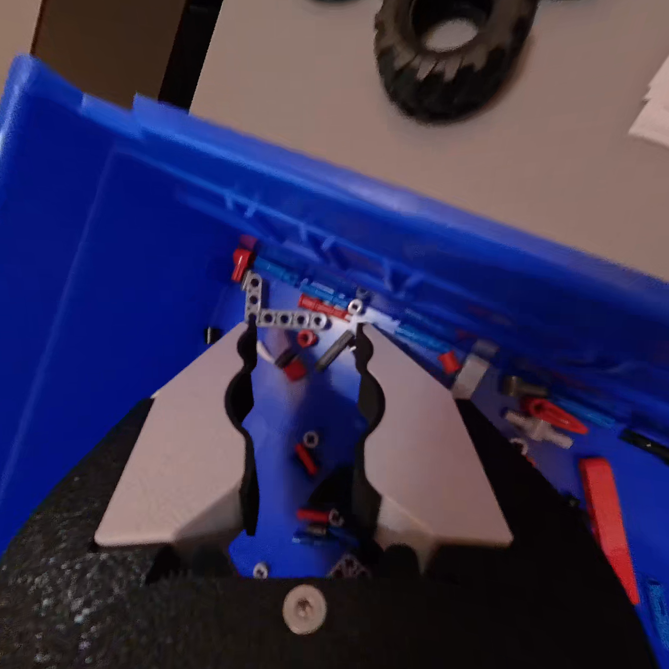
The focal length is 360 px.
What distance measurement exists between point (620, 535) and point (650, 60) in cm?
17.5

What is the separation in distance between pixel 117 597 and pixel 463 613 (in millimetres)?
51

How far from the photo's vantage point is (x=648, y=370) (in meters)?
0.080

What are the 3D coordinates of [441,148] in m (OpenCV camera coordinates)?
(0.043, -0.077, 0.164)

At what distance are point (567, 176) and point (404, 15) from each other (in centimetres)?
8.6

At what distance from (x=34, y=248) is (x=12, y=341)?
28 millimetres

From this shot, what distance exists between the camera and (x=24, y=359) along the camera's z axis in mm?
102

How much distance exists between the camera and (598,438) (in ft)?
0.475

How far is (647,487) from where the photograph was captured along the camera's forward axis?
5.53 inches

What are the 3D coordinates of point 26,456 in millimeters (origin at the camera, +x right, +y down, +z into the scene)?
(-109, 44, 114)

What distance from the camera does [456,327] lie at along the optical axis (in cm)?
12.2

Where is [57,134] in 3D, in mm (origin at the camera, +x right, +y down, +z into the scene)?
(-70, -49, 89)

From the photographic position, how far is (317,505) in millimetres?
163

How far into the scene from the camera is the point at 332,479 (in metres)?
0.162

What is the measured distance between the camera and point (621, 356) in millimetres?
79

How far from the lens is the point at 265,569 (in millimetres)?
167

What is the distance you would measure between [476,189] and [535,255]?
0.376 feet
